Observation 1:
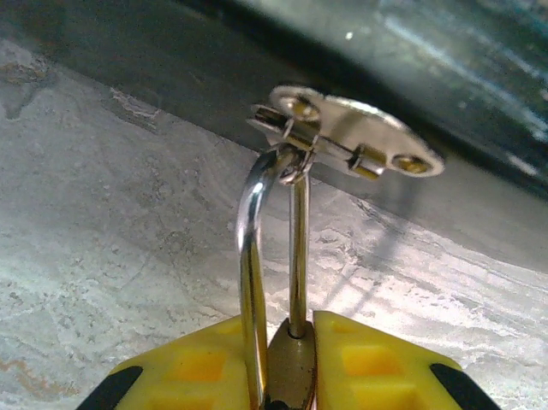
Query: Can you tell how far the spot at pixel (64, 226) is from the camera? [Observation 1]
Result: 104 mm
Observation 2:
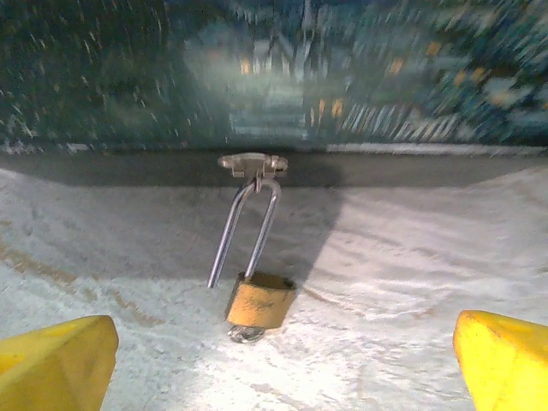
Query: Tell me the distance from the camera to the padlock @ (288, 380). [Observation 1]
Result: 71 mm
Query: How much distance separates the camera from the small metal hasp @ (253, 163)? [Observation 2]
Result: 116 mm
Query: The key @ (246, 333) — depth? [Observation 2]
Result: 180 mm
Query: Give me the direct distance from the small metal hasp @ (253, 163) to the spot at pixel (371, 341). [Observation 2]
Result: 124 mm
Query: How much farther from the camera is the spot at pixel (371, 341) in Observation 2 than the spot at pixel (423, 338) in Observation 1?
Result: 45 mm
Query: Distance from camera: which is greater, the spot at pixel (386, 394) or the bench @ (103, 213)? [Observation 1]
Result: The bench @ (103, 213)
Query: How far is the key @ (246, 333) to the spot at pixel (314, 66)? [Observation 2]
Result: 138 mm
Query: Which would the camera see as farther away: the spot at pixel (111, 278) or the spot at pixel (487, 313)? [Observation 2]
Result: The spot at pixel (111, 278)
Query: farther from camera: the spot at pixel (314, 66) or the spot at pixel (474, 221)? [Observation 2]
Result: The spot at pixel (474, 221)
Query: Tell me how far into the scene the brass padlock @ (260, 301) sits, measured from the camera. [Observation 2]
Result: 162 mm
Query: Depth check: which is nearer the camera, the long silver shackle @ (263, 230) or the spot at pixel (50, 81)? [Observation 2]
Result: The spot at pixel (50, 81)
